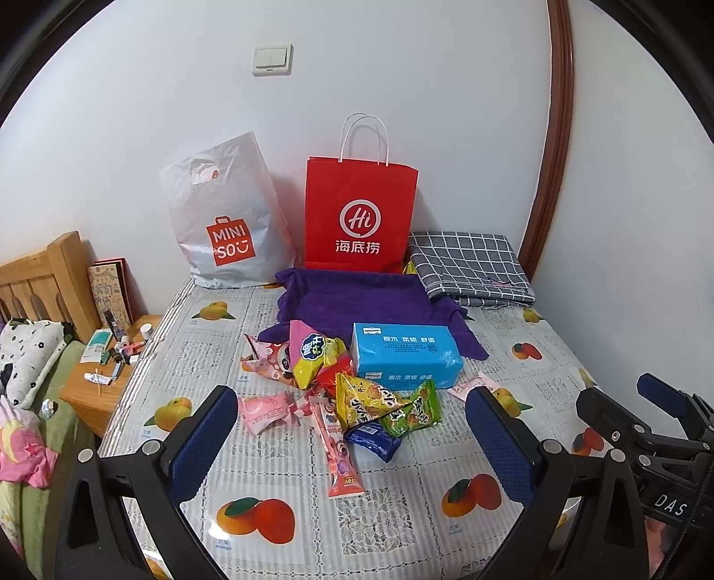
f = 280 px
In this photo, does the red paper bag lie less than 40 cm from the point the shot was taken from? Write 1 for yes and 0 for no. 0
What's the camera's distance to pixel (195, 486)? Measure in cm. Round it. Looks like 6 cm.
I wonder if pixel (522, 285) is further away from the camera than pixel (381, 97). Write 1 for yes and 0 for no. 1
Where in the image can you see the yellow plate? I don't see the yellow plate anywhere in the frame.
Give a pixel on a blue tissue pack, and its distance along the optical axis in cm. (404, 353), 37 cm
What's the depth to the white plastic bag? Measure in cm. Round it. About 46 cm from the camera.
